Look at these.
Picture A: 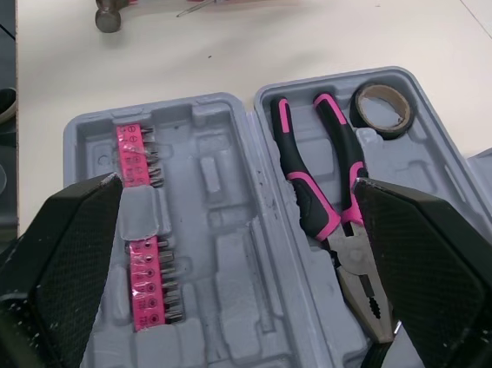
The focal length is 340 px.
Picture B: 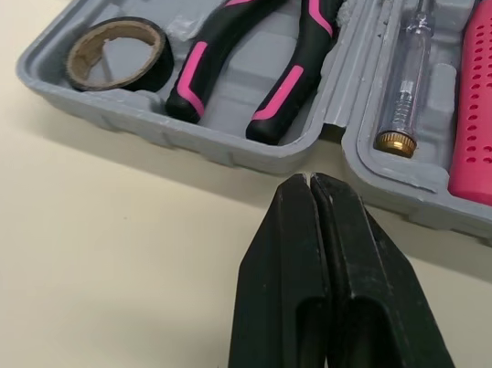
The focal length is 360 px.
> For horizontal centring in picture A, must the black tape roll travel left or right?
left
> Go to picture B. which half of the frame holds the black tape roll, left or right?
left
